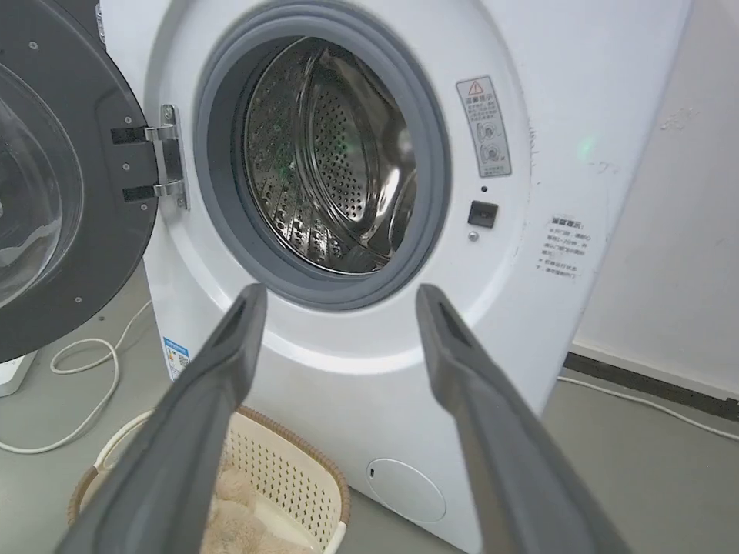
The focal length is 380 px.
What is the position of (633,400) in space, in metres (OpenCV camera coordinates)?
(0.549, 0.258, 0.830)

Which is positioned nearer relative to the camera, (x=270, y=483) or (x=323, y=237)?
(x=270, y=483)

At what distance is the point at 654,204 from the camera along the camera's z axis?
715mm

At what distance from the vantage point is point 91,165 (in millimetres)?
412

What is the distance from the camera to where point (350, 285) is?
1.470ft

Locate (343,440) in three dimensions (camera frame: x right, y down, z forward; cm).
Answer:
(-3.6, 22.9, 52.9)

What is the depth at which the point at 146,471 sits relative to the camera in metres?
0.06

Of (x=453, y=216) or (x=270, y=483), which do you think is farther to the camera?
(x=270, y=483)

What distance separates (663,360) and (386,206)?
64.5 cm

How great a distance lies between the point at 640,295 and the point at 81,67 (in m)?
0.97

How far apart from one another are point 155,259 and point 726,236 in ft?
3.18

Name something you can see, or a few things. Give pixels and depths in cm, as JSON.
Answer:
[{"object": "metal hinge", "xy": [168, 158], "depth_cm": 47.6}, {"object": "pale wall", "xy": [726, 192], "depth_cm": 66.6}]

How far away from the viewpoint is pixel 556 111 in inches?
10.84

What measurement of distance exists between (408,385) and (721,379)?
731 mm

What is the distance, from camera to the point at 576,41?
0.838 feet

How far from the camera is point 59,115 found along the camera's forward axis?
0.37m

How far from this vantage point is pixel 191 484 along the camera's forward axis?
0.194 ft

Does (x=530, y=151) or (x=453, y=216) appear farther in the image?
(x=453, y=216)
